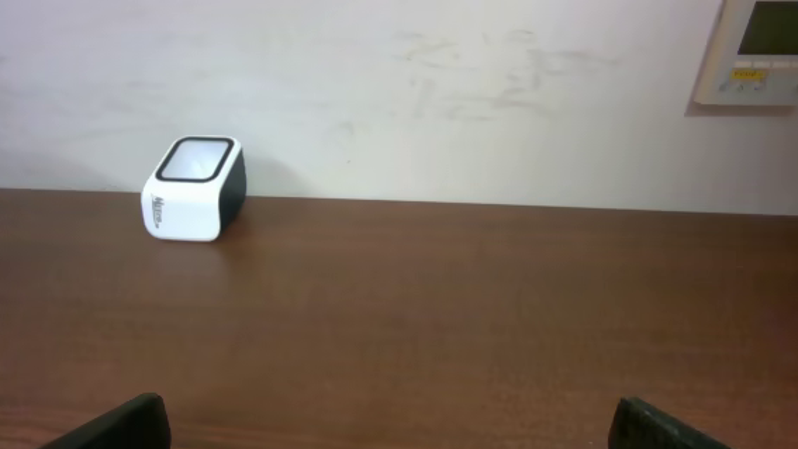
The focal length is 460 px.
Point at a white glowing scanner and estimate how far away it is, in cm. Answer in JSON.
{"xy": [196, 187], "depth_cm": 49.9}
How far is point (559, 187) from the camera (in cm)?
60.9
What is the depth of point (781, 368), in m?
0.354
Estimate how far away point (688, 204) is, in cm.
60.8
